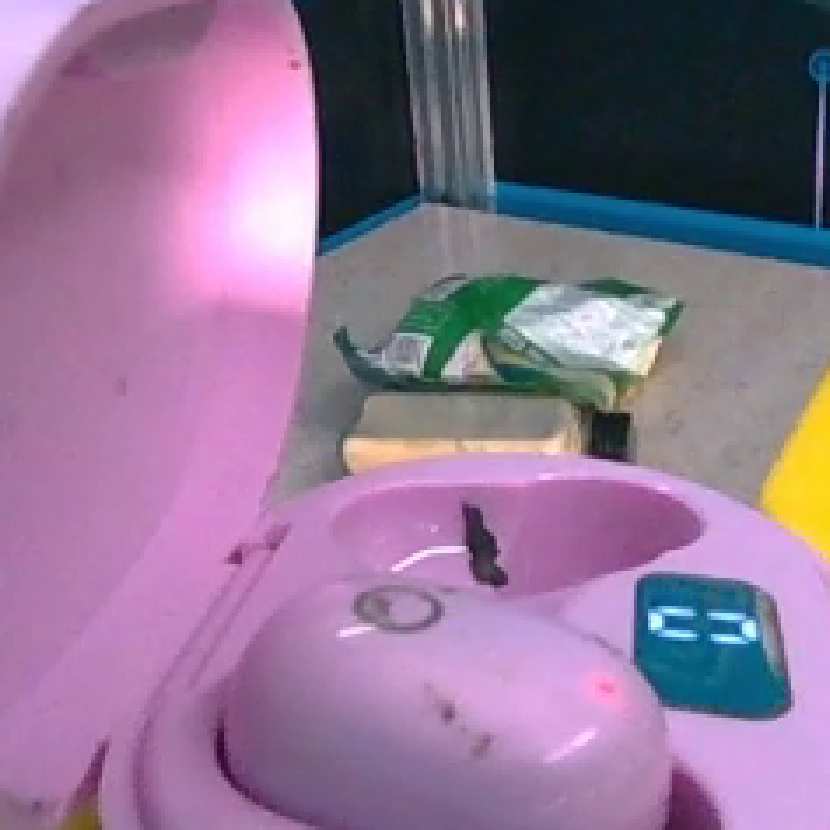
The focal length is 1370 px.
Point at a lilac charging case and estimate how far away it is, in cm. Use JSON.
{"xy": [26, 313], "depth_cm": 7.1}
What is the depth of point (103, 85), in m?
0.075
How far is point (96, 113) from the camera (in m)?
0.075
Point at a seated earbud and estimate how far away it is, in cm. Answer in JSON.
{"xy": [453, 730], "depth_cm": 5.9}
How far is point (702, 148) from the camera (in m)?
0.836
